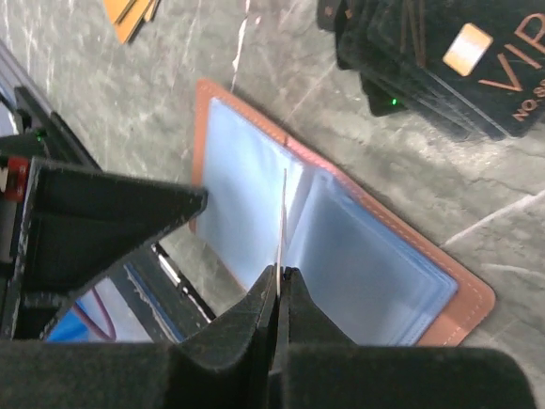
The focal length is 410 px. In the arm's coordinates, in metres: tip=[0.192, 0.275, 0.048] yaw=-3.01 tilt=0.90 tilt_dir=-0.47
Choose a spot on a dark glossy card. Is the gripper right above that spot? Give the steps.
Dark glossy card: at (506, 51)
Going straight down, the gripper lands at: (343, 245)
Error right in the picture ≈ 0.054 m
Error up in the picture ≈ 0.076 m
Picture right, in the arm's axes = (cos(yaw), sin(yaw)) = (cos(-3.01), sin(-3.01)) = (-0.991, -0.131)
Picture up, in the arm's axes = (-sin(yaw), cos(yaw)) = (0.131, -0.991)
Move = error right × picture right + error up × picture up = 0.054 × (-0.991, -0.131) + 0.076 × (0.131, -0.991) = (-0.044, -0.082) m
Target = tip + move = (0.192, 0.275) + (-0.044, -0.082) = (0.148, 0.193) m
Distance to move = √((-0.044)² + (-0.082)²) = 0.093 m
Lined up (within 0.02 m)? 0.093 ≥ 0.02, so no
